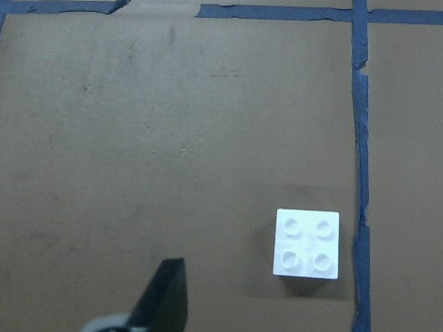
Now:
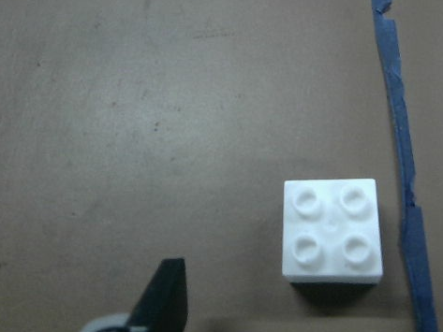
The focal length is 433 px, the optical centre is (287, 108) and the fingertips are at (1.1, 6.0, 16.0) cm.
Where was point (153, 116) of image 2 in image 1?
[179, 141]
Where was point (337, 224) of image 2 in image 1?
[311, 243]
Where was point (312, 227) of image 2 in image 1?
[294, 244]
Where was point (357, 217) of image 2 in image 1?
[324, 239]
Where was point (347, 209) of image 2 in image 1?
[318, 234]
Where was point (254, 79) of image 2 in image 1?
[256, 117]
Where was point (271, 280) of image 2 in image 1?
[264, 271]
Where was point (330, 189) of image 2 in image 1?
[308, 218]
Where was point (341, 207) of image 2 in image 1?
[314, 231]
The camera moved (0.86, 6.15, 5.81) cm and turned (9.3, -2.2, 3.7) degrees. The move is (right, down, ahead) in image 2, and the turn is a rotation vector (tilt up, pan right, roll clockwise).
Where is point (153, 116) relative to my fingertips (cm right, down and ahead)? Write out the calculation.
Same point in image 1: (179, 141)
Lens distortion: small
Corrected for the turn = (179, 141) rotated by (-9.3, 2.2, -3.7) degrees = (199, 219)
Shift in y = 219 - 116 = 103 px
Pixels from centre = 219 - 108 = 111 px
Depth = (focal length * move down - pixels from centre * move ahead) / shift = (433 * 6.15 - 111 * 5.81) / 103 = (2662.95 - 644.91) / 103 = 2018.04 / 103 = 19.6 cm
Right of the camera = (x - centre x) * depth / focal length = (153 - 287) * 19.6 / 433 = -6.1 cm
Down from the camera = (y - centre y) * depth / focal length = (116 - 108) * 19.6 / 433 = 0.4 cm
Offset = (right, down, depth) - fingertips = (-6.1, 0.4, 19.6) - (1.1, 6.0, 16.0) = (-7.2, -5.6, 3.6) cm
Would the fingertips close on that exact spot? no
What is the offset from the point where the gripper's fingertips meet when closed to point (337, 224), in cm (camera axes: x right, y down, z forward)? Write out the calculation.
Same point in image 1: (311, 243)
Lens distortion: small
Corrected for the turn = (311, 243) rotated by (-9.3, 2.2, -3.7) degrees = (342, 323)
Shift in y = 323 - 224 = 99 px
Pixels from centre = 323 - 108 = 215 px
Depth = (focal length * move down - pixels from centre * move ahead) / shift = (433 * 6.15 - 215 * 5.81) / 99 = (2662.95 - 1249.15) / 99 = 1413.8 / 99 = 14.3 cm
Right of the camera = (x - centre x) * depth / focal length = (337 - 287) * 14.3 / 433 = 1.7 cm
Down from the camera = (y - centre y) * depth / focal length = (224 - 108) * 14.3 / 433 = 3.8 cm
Offset = (right, down, depth) - fingertips = (1.7, 3.8, 14.3) - (1.1, 6.0, 16.0) = (0.6, -2.2, -1.7) cm
Would the fingertips close on that exact spot? no
